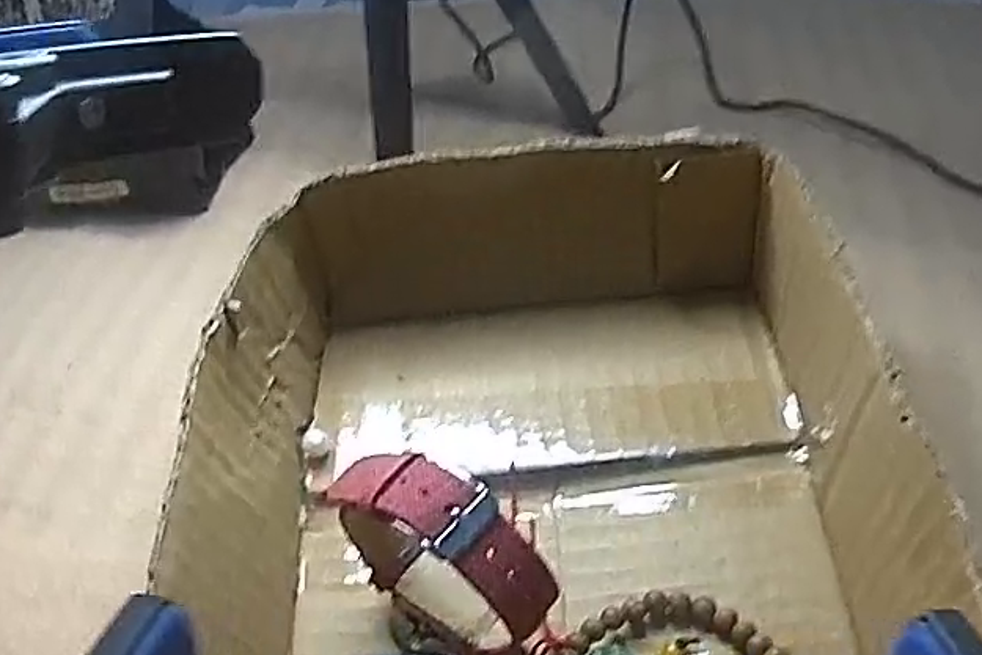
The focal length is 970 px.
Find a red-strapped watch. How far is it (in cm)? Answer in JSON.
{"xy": [399, 504], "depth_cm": 21.9}
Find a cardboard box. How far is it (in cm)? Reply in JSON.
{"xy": [530, 313], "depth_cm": 34.5}
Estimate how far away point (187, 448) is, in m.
0.236
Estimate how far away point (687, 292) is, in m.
0.345
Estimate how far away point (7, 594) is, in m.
0.277
